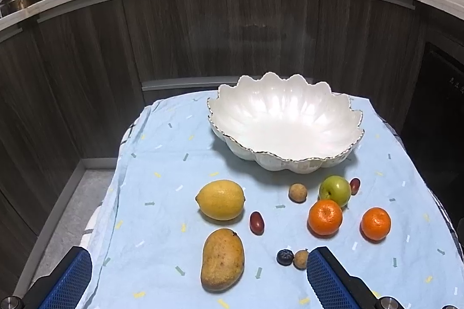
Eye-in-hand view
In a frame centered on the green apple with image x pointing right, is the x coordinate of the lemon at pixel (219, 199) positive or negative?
negative
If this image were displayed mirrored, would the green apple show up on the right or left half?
left
